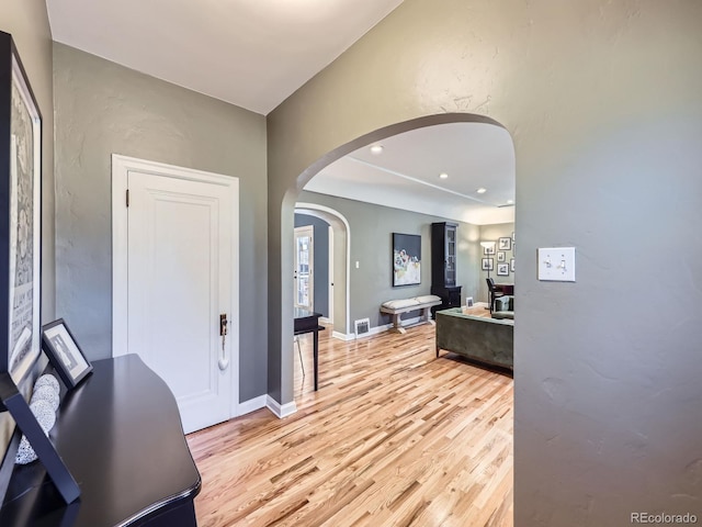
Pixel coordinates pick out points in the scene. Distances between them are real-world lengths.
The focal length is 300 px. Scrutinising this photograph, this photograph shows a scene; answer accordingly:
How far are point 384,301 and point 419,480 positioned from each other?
4.08 metres

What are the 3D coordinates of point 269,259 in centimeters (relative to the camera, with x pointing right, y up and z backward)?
(-75, 4, -273)

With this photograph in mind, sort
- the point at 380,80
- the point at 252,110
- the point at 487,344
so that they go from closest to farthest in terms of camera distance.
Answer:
the point at 380,80 < the point at 252,110 < the point at 487,344

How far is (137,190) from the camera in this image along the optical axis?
2.08m

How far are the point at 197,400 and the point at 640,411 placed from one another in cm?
264

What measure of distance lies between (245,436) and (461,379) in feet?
7.73

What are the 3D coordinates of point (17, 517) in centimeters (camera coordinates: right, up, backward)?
(-70, -53, -62)

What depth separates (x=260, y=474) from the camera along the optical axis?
6.18 ft

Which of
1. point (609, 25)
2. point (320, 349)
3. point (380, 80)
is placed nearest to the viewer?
point (609, 25)

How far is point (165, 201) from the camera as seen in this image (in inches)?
86.5

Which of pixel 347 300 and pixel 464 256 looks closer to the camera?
pixel 347 300

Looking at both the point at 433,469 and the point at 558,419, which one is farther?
the point at 433,469

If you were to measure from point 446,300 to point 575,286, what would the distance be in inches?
231

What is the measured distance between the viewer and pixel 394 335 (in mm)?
5445

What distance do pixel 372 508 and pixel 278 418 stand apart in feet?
3.93

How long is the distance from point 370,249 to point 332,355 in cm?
214

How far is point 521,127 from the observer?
1.15 meters

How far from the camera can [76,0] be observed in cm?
154

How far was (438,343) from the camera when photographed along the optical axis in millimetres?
4160

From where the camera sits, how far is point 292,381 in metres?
2.68

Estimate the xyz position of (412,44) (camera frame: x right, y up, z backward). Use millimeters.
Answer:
(319, 1125, -1525)

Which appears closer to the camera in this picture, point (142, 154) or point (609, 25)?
point (609, 25)

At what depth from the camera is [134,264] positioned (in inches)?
81.7
